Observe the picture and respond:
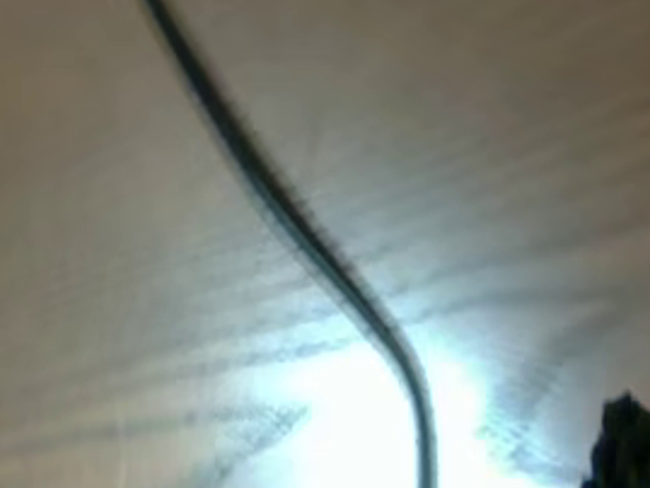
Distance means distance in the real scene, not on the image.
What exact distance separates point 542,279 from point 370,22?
0.08 metres

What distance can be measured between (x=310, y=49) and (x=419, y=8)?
0.091ft

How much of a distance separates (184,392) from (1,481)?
74 millimetres

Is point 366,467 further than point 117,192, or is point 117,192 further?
point 366,467

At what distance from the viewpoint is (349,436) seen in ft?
0.76

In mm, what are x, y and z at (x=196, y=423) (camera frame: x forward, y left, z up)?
(233, 39, -54)

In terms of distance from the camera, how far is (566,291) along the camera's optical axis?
216 mm

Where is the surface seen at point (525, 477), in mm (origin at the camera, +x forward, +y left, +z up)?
(232, -53, -64)

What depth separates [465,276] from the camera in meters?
0.22

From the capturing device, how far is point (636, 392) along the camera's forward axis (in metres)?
0.22

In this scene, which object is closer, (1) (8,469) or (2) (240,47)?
(2) (240,47)

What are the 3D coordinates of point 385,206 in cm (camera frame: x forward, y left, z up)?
(21.1, -1.5, 1.0)

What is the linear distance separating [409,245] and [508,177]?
3.0 centimetres

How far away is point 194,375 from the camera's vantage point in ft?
0.75

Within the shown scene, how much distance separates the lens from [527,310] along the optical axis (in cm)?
21.8

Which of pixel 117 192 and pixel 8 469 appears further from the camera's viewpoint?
pixel 8 469

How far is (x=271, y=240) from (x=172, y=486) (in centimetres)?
8.6

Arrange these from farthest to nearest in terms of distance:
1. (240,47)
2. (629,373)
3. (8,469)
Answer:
(8,469)
(629,373)
(240,47)

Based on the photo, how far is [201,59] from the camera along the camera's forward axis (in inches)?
7.93

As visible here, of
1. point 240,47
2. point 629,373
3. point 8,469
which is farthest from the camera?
point 8,469

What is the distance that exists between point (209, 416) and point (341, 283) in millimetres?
58

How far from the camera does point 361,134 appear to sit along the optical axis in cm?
20.6

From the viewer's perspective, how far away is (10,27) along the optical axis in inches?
7.90
